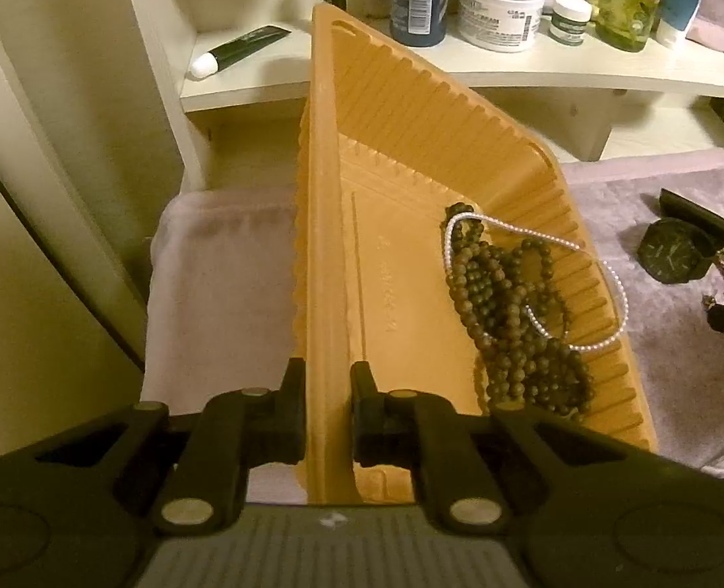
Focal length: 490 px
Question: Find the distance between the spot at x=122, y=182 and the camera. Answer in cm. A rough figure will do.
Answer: 48 cm.

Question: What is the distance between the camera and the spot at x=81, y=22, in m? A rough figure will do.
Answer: Depth: 0.31 m.

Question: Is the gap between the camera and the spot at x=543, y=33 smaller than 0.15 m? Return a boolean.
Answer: false

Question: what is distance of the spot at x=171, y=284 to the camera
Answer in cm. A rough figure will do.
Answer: About 33 cm from the camera.

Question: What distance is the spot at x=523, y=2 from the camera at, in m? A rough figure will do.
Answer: Depth: 0.28 m.

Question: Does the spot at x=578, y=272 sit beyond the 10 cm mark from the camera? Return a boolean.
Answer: true

